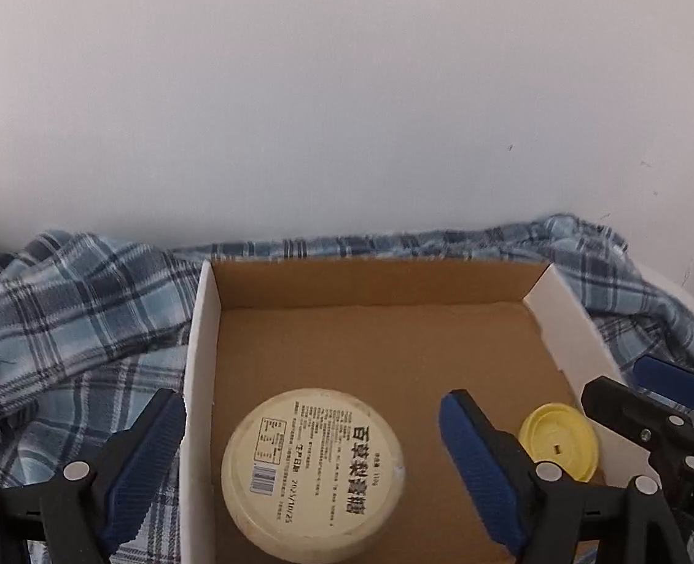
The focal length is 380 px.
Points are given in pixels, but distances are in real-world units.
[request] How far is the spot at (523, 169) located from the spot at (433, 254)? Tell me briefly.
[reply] About 4.9 inches, straight-line.
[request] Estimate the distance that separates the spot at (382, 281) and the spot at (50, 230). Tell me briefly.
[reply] ~9.9 inches
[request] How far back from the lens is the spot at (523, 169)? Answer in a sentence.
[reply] It's 12.4 inches away.
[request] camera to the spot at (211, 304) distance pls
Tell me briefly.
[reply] Estimated at 7.6 inches.
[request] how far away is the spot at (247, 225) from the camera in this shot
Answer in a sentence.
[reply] The spot at (247, 225) sits about 11.1 inches away.
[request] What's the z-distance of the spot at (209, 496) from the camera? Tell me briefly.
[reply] Estimated at 5.3 inches.
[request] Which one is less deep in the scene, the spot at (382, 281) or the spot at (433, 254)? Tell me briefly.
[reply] The spot at (382, 281), I think.
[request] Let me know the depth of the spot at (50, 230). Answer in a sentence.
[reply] That's 8.7 inches.
